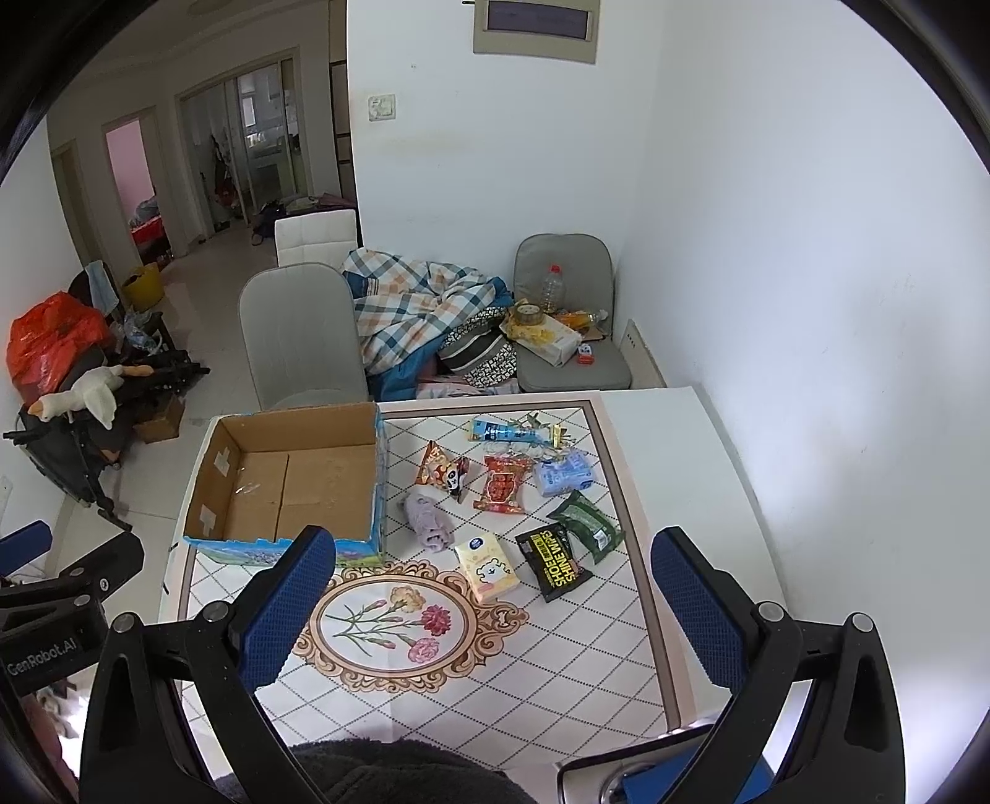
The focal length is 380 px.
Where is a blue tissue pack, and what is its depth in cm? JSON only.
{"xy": [563, 474], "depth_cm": 65.2}
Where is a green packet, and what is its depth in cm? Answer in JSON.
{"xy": [585, 526], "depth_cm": 58.3}
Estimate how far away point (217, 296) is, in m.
2.447
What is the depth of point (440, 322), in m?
1.202
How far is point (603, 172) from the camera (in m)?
1.085
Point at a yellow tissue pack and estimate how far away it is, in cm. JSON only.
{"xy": [487, 568], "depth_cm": 52.6}
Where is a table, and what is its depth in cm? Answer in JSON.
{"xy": [712, 446], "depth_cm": 74.5}
